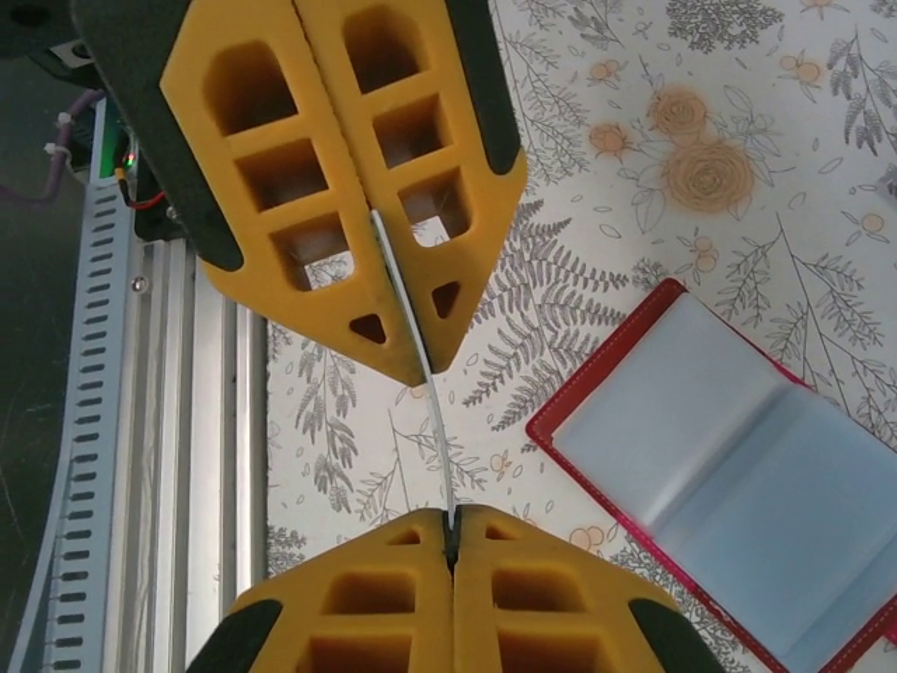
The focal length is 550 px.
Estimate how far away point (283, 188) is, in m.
0.090
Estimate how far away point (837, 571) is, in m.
0.224
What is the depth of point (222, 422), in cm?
31.5
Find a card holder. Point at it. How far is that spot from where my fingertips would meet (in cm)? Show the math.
Where the fingertips would meet: at (453, 536), depth ≈ 9.4 cm
Card holder: at (758, 491), depth ≈ 23.8 cm
Forward = object depth - fingertip depth = 23.8 - 9.4 = 14.4 cm
Right of the fingertips ≈ 13.4 cm
Down from the fingertips ≈ 3.4 cm
Total distance = √(forward² + right² + down²) = √(14.4² + 13.4² + 3.4²) = 20.0 cm
